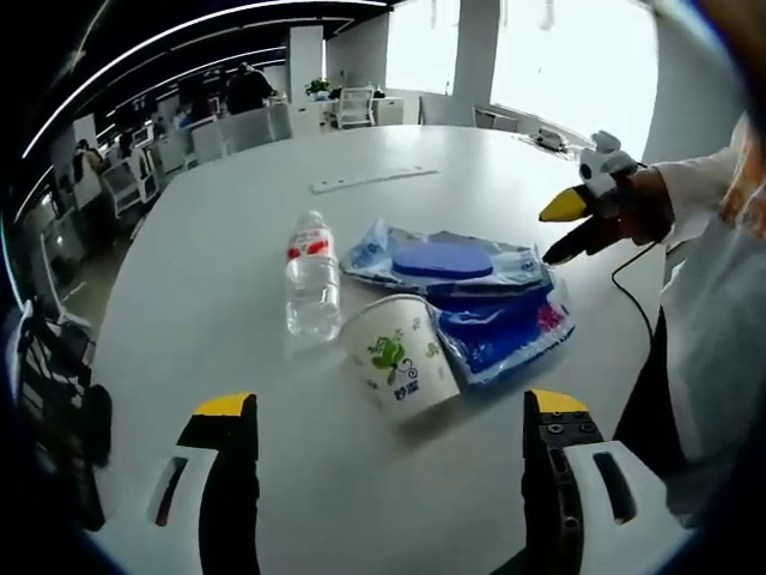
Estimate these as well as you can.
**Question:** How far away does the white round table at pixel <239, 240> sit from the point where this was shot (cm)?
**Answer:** 33.9

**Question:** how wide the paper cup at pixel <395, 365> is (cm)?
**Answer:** 6.3

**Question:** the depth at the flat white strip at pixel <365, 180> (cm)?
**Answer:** 49.5

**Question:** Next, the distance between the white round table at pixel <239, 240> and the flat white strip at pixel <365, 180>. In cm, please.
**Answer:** 28.1

